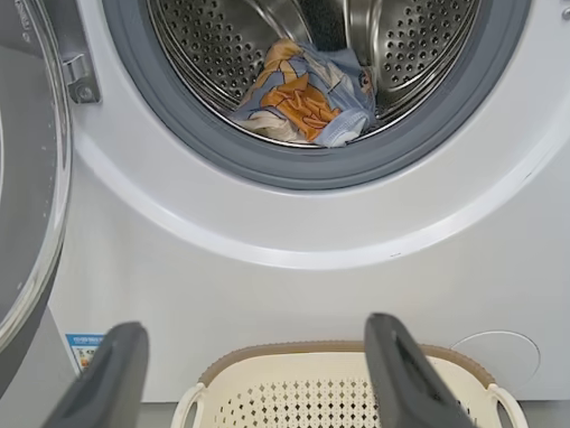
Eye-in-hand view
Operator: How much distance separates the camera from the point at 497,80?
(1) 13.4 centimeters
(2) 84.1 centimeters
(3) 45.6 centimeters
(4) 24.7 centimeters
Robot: 3
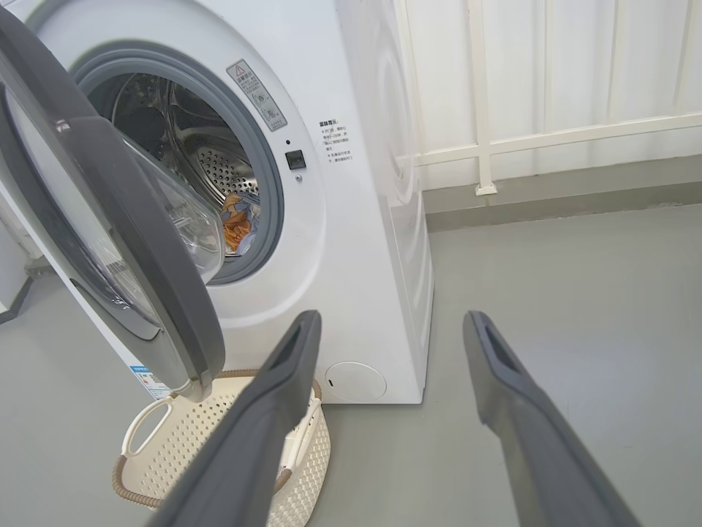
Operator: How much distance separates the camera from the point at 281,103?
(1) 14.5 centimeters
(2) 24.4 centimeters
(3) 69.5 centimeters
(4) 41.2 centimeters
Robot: 4
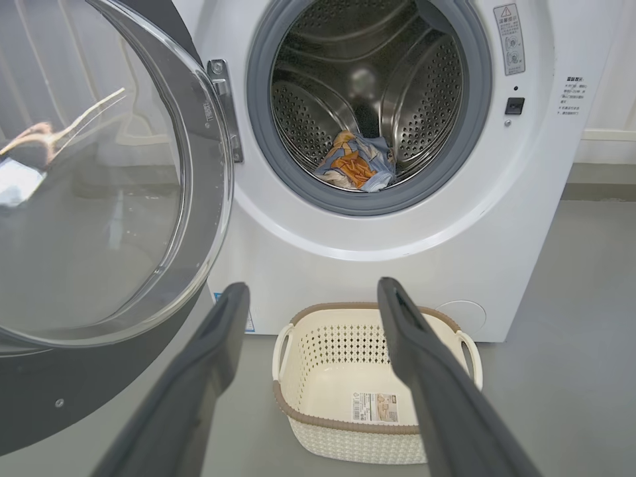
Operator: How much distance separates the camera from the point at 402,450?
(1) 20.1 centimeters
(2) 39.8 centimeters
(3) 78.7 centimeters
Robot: 2
